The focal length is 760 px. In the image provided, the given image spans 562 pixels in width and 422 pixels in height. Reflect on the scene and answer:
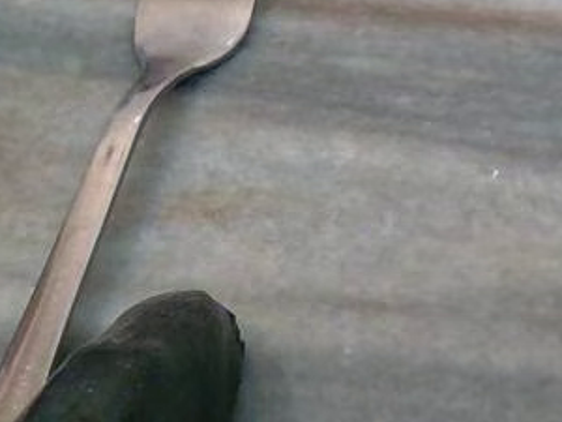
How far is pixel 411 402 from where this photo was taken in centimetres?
9.6

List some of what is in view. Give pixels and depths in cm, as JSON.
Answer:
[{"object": "handle", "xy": [66, 284], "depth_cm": 11.5}]

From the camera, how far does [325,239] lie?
0.115m

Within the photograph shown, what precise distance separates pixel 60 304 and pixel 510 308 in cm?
6.4

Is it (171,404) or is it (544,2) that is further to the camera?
(544,2)

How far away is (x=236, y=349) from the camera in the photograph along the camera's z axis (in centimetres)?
10.2

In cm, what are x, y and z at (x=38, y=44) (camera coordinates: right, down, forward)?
(-4.4, -3.0, 15.3)

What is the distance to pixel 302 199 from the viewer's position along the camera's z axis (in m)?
0.120

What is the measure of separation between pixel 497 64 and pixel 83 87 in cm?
7.4

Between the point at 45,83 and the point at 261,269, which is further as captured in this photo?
the point at 45,83

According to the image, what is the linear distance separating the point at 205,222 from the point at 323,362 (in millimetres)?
31

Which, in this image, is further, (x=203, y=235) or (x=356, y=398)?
(x=203, y=235)

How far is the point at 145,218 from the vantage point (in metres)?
0.121

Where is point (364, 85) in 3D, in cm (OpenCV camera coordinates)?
(1.5, -2.2, 13.5)

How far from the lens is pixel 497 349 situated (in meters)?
0.099

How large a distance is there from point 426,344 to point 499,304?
12mm

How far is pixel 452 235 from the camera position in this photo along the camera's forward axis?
0.112 meters

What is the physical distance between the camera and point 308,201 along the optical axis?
0.120 m
